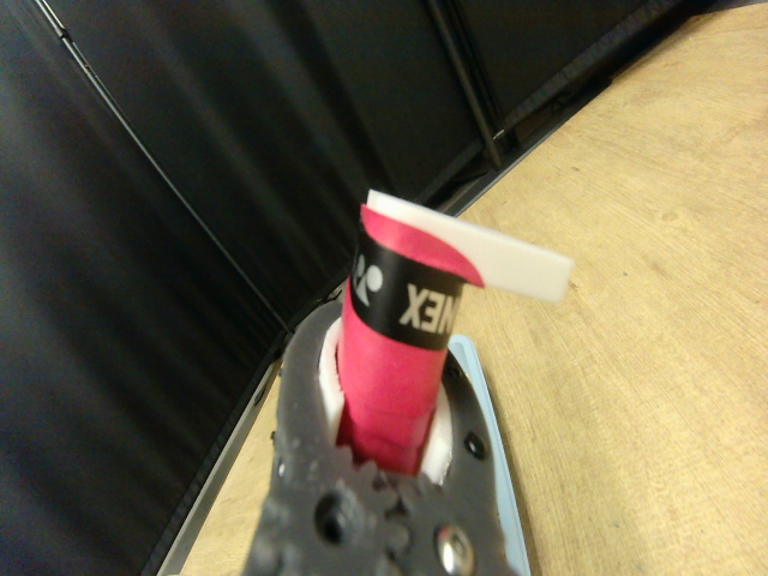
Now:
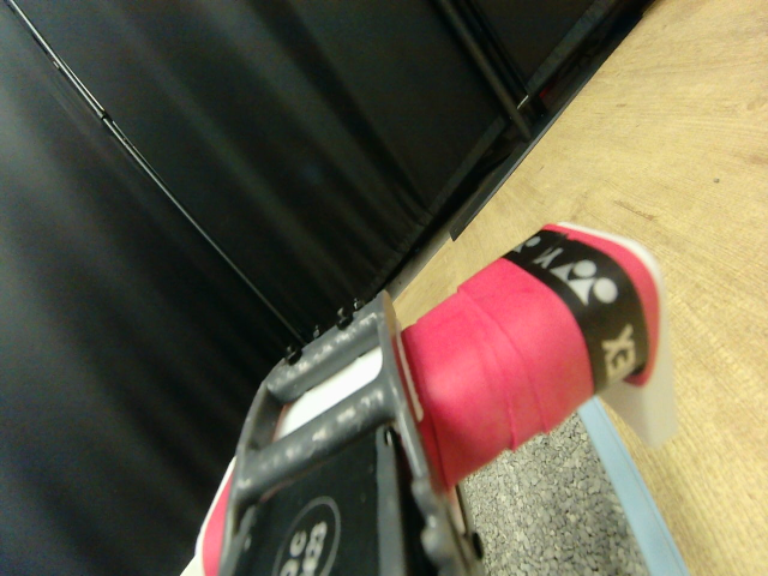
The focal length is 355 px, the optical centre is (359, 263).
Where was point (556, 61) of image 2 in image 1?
[533, 102]
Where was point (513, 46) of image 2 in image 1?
[500, 80]
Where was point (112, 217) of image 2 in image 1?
[80, 173]
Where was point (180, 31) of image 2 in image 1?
out of view
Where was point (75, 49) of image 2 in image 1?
out of view
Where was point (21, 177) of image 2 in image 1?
out of view
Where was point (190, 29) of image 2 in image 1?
out of view
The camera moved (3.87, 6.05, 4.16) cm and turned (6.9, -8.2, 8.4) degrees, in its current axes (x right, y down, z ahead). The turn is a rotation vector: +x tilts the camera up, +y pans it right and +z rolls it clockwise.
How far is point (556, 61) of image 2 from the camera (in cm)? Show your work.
Same point in image 1: (533, 102)
Lens distortion: small
With the camera's turn undone = (533, 102) rotated by (-6.9, 8.2, -8.4) degrees = (566, 113)
Parallax in y = 113 - 61 = 52 px
Pixels from centre = 113 - 263 = -150 px
Depth = (focal length * move down - pixels from centre * move ahead) / parallax = (355 * 6.05 - (-150) * 4.16) / 52 = (2147.75 - (-624)) / 52 = 2771.75 / 52 = 53.3 cm
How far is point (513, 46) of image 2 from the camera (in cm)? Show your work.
Same point in image 1: (500, 80)
Lens distortion: small
With the camera's turn undone = (500, 80) rotated by (-6.9, 8.2, -8.4) degrees = (526, 100)
Parallax in y = 100 - 46 = 54 px
Pixels from centre = 100 - 263 = -163 px
Depth = (focal length * move down - pixels from centre * move ahead) / parallax = (355 * 6.05 - (-163) * 4.16) / 54 = (2147.75 - (-678.08)) / 54 = 2825.83 / 54 = 52.3 cm
